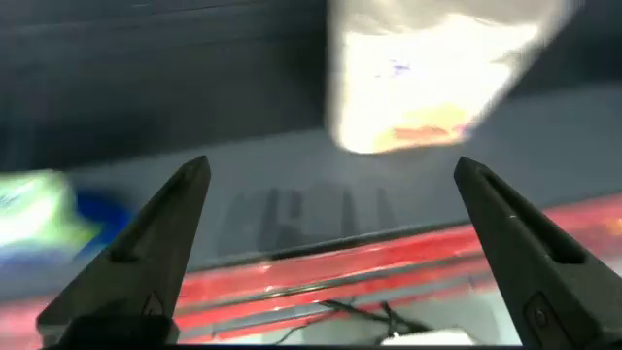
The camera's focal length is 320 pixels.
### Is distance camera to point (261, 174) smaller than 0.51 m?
Yes.

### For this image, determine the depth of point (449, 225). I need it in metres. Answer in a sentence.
The z-distance from the camera to point (449, 225) is 0.317 m.

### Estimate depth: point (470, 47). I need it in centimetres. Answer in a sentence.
Seen from the camera, point (470, 47) lies at a depth of 23.7 cm.

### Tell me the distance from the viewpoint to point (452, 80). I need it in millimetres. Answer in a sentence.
From the viewpoint of this photo, point (452, 80) is 265 mm away.

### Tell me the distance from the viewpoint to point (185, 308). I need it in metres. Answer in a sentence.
Along the camera's viewing axis, point (185, 308) is 0.297 m out.

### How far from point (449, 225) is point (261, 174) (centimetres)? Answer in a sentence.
Point (261, 174) and point (449, 225) are 19.7 cm apart.

